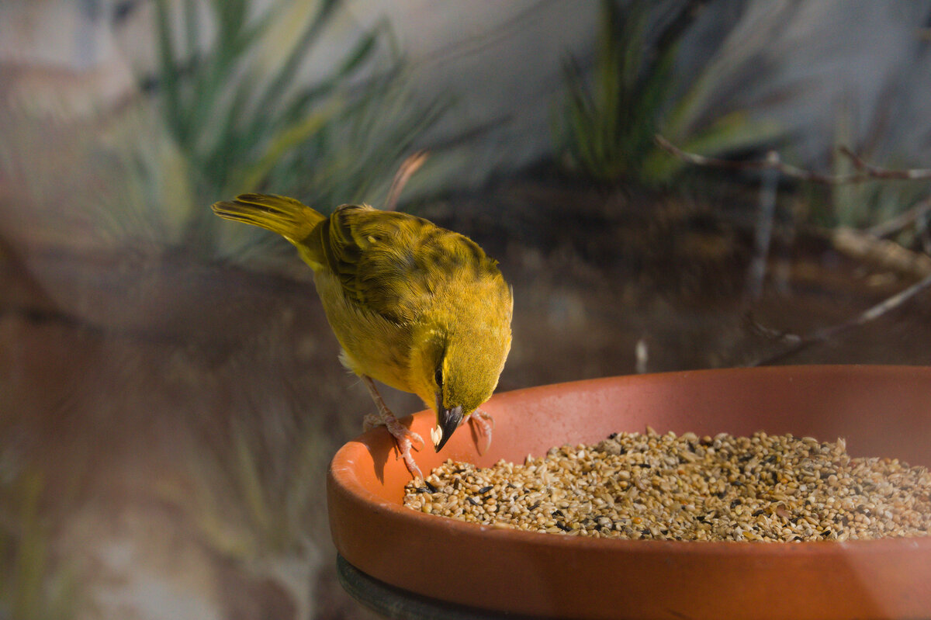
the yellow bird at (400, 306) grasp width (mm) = 58
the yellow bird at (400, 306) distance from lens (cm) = 31.8
